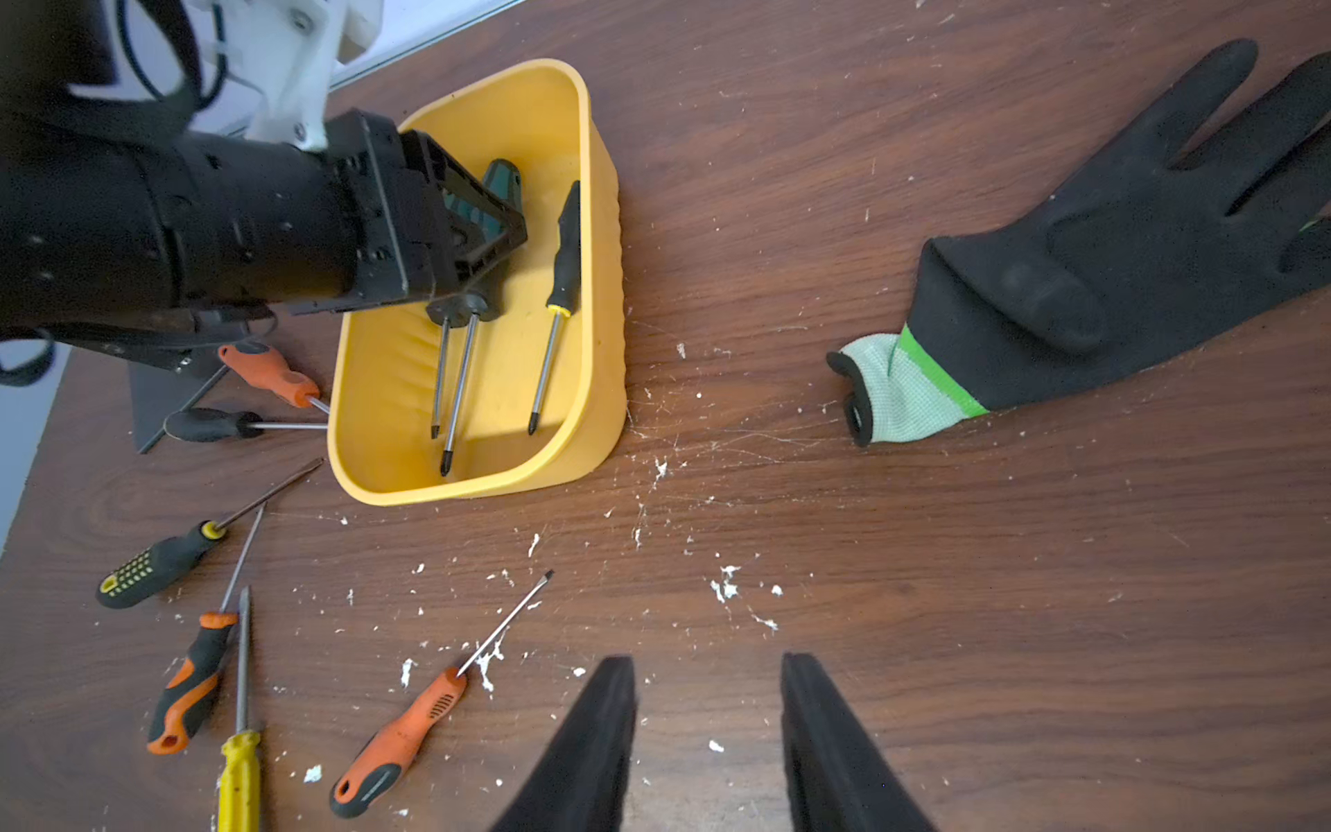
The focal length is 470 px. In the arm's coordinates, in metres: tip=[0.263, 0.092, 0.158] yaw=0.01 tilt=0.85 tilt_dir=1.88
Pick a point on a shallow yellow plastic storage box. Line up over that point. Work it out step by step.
Shallow yellow plastic storage box: pixel (605, 345)
Where the gripper would land: (795, 637)
Gap right in the picture ~ -0.084 m
Gap up in the picture ~ 0.132 m
Picture right, in the arm's axes = (cos(yaw), sin(yaw)) = (cos(0.01), sin(0.01)) = (1.000, 0.010)
Picture up, in the arm's axes = (-sin(yaw), cos(yaw)) = (-0.010, 1.000)
Move = gap right * picture right + gap up * picture up = -0.084 * (1.000, 0.010) + 0.132 * (-0.010, 1.000) = (-0.085, 0.131) m
New position = tip + move = (0.263, 0.092) + (-0.085, 0.131) = (0.178, 0.223) m
Distance to move = sqrt((-0.085)**2 + 0.131**2) = 0.156 m
Lined up before the move (within 0.02 m)? 0.156 >= 0.02, so no
